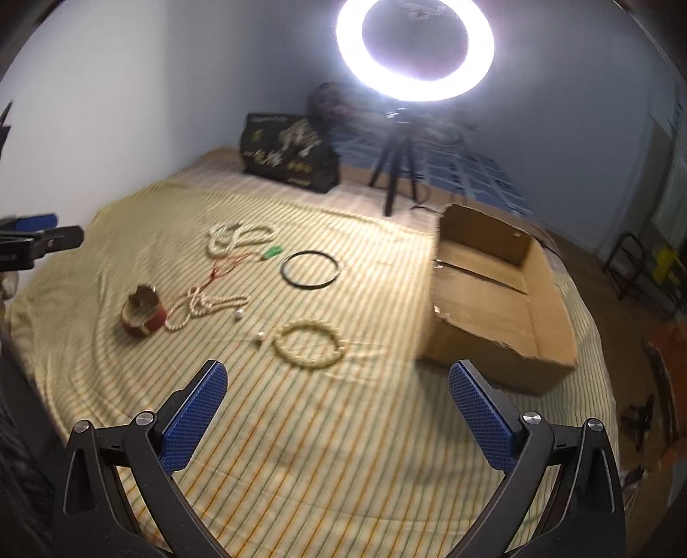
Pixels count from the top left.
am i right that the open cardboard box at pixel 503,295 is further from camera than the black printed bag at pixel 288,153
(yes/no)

No

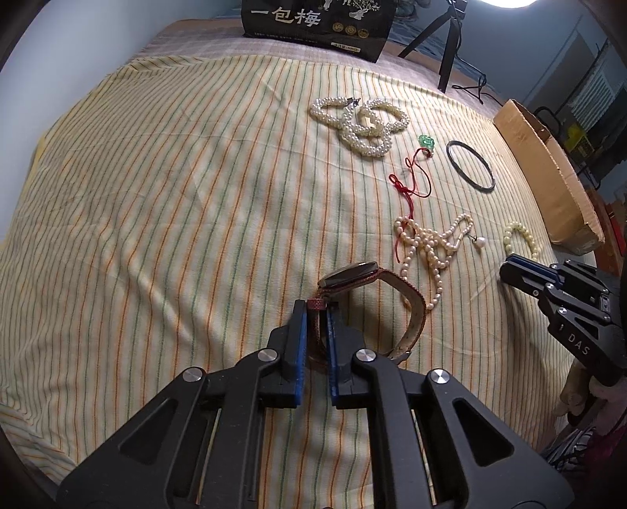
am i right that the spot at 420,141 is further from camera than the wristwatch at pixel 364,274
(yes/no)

Yes

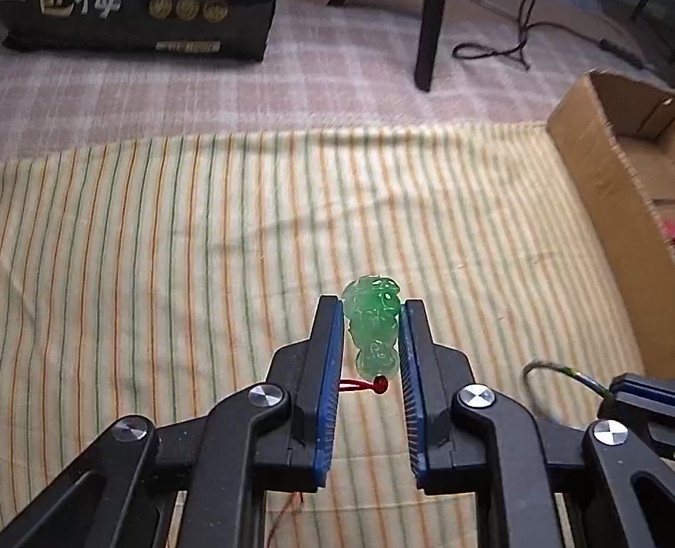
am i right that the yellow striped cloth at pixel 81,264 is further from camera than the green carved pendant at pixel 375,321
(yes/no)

Yes

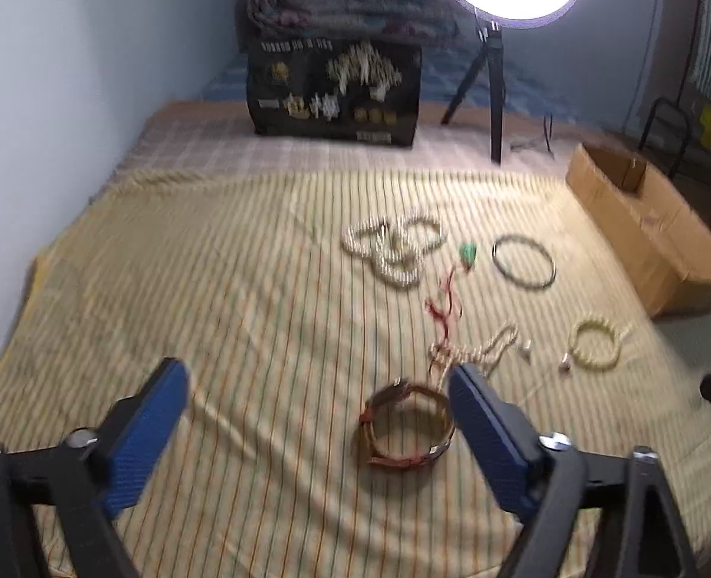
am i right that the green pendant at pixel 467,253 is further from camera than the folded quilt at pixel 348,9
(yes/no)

No

